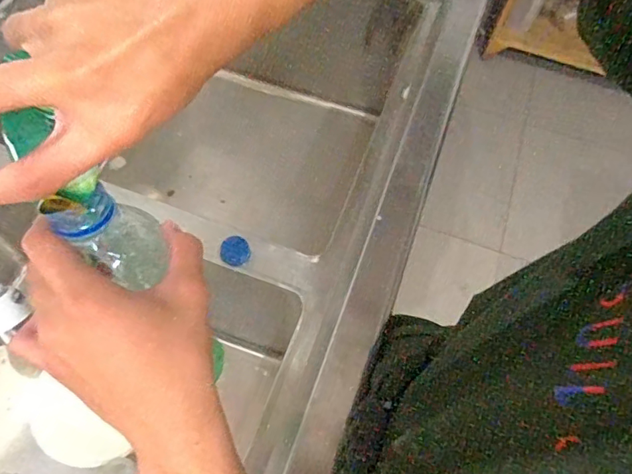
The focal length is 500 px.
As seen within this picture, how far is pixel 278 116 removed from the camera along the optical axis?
1051 mm

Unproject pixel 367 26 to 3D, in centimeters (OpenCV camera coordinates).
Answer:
(9.4, -38.5, 90.8)

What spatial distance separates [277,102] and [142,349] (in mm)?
871

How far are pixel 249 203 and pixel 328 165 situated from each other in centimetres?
19.5

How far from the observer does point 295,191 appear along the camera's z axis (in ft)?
3.374

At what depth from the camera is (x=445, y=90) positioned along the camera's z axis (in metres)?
0.977

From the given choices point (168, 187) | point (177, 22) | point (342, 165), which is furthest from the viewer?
point (342, 165)

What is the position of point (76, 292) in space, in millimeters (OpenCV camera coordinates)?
(-117, 27, 242)

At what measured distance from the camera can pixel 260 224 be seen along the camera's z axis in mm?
974

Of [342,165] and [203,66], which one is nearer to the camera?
[203,66]

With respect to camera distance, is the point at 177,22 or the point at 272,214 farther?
the point at 272,214

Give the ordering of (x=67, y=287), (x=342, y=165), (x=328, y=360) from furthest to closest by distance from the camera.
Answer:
(x=342, y=165)
(x=328, y=360)
(x=67, y=287)

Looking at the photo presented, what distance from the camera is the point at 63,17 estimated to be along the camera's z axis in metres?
0.191

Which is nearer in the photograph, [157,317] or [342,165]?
[157,317]

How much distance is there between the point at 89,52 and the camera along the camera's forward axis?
189 millimetres

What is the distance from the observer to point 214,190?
0.965 m

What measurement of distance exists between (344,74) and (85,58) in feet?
2.867

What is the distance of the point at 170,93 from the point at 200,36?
2.7 cm

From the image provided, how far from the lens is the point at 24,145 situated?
9.04 inches

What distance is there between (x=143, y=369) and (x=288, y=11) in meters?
0.187

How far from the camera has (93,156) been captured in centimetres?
20.6

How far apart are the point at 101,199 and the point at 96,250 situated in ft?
0.090

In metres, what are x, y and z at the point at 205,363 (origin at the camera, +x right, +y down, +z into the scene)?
(-0.061, 0.069, 0.272)
